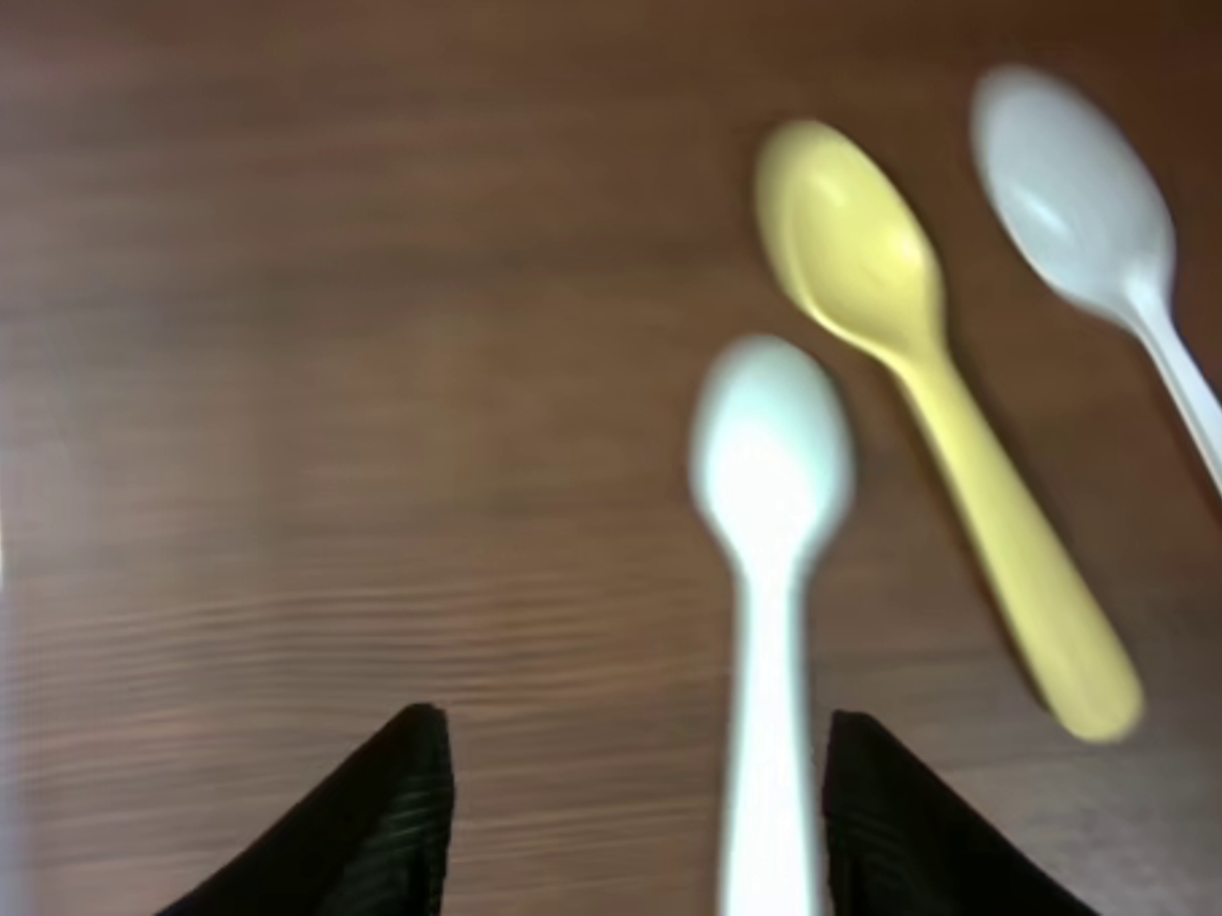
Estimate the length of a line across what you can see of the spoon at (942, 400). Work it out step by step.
Actual size ≈ 16.8 cm
Edge pixels: (775, 136), (1140, 713)
Size in pixels = √((1140 − 775)² + (713 − 136)²) = 683 px
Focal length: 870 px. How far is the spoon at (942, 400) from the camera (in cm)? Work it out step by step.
Depth = focal length × actual size ÷ size in pixels = 870 × 16.8 ÷ 683 = 21.4 cm
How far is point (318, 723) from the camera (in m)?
0.21
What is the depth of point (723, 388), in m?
0.21
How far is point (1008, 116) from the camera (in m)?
0.21
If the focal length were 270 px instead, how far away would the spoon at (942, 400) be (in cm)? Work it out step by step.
Depth = focal length × actual size ÷ size in pixels = 270 × 16.8 ÷ 683 = 6.6 cm
